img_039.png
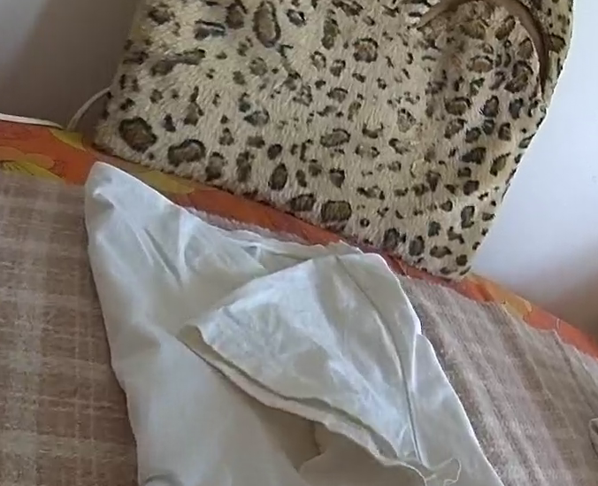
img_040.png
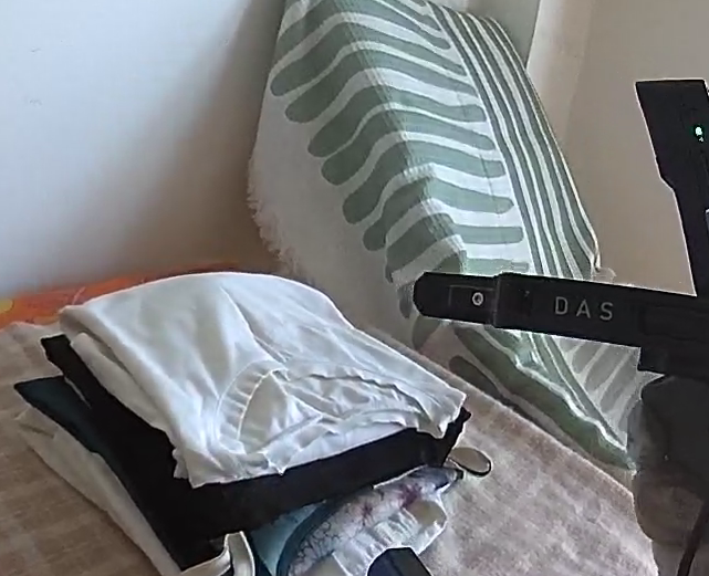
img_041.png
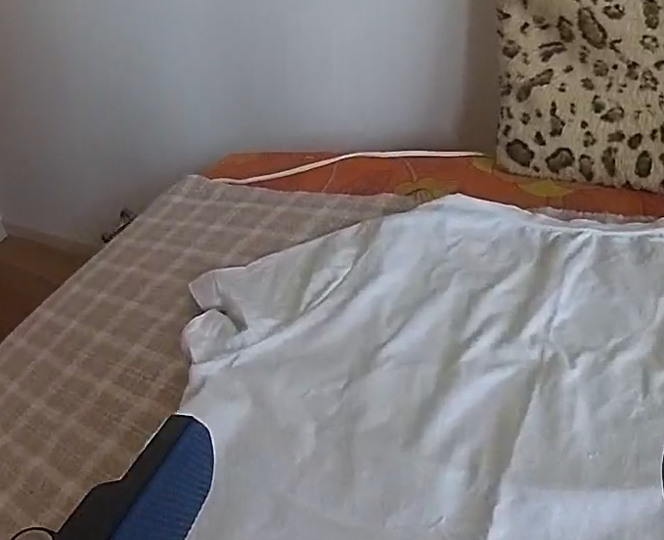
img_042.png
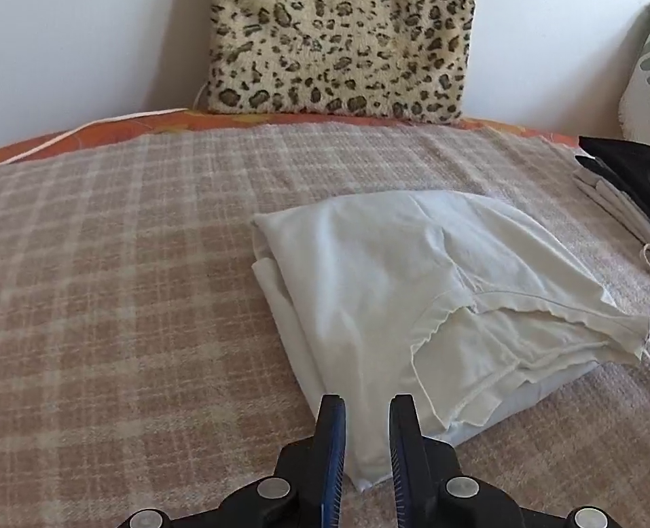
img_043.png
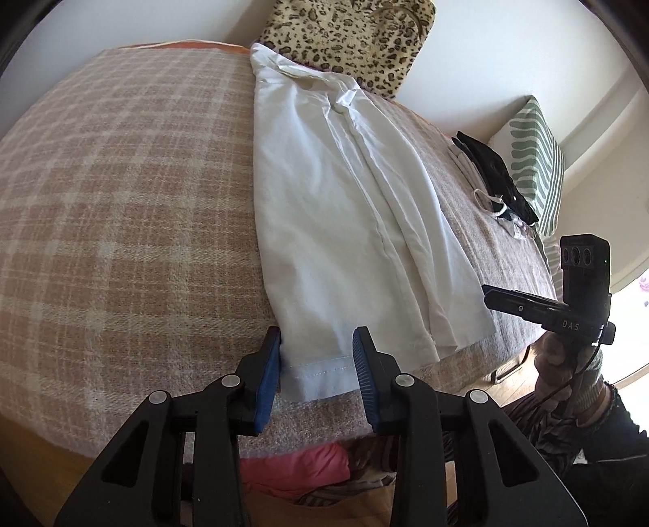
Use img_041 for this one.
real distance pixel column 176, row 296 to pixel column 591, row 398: 316 mm
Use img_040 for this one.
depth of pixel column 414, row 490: 428 mm
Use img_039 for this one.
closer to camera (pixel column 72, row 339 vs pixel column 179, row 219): pixel column 72, row 339
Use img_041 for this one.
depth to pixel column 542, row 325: 331 mm
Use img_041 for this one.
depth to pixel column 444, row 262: 395 mm
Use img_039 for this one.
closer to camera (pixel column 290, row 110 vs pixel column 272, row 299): pixel column 272, row 299
